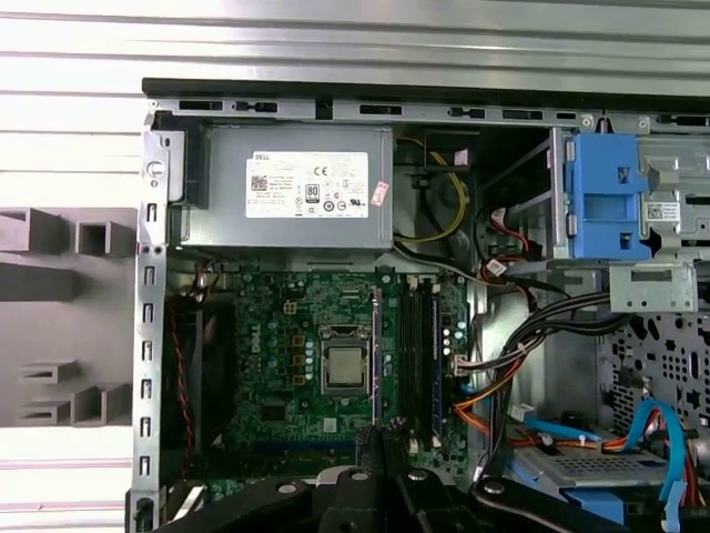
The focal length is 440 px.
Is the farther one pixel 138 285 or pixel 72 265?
pixel 72 265

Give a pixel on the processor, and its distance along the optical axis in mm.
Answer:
(345,369), 414 mm

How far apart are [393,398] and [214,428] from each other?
17.8 centimetres

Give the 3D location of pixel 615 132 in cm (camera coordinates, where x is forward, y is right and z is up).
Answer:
(28.7, 17.2, 9.2)

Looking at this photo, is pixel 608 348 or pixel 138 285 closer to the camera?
pixel 138 285

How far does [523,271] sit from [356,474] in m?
0.263

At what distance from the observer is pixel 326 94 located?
0.898 feet

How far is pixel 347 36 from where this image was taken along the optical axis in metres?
0.456

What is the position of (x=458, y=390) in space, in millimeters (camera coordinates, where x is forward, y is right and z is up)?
(406, 97, -109)

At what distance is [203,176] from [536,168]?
0.774 ft

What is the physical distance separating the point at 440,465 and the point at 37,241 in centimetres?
42.3

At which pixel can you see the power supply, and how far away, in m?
(305,184), 0.283 m

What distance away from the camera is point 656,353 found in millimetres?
382

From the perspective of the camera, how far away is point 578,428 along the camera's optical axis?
0.399 metres

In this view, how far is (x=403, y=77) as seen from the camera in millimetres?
458

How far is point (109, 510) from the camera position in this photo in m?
0.412

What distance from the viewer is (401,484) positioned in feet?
0.352

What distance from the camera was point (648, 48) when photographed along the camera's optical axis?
0.472 m
